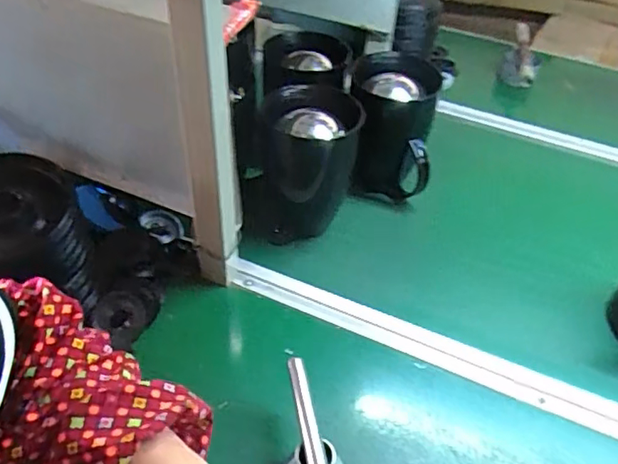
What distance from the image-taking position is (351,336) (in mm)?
702

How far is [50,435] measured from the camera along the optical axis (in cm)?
34.1

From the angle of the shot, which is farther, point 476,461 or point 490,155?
point 490,155

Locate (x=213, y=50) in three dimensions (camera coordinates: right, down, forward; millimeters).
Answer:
(-88, -167, 528)

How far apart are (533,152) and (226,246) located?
644 millimetres

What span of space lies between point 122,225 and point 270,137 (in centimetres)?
23.4

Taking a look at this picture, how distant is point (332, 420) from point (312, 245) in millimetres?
293

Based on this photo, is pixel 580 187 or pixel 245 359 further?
pixel 580 187

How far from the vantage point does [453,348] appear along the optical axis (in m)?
0.688

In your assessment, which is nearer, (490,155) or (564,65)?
(490,155)

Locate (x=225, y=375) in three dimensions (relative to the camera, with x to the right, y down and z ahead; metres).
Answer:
(-0.097, 0.166, 0.659)

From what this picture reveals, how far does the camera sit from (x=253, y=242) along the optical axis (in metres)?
0.839

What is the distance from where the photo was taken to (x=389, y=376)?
658mm

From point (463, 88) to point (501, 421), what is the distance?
31.08 inches

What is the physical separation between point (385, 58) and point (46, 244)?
532 millimetres

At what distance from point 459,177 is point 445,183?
0.030 metres

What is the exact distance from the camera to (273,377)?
2.151 ft

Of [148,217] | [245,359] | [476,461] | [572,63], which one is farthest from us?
[572,63]

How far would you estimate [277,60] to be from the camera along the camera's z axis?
0.830 m

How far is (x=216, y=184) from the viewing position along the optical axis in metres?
0.664

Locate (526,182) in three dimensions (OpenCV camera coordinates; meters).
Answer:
(0.407, -0.092, 1.065)

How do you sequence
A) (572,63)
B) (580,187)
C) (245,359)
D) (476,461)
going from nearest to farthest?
1. (476,461)
2. (245,359)
3. (580,187)
4. (572,63)

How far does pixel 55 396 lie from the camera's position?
35.7 cm
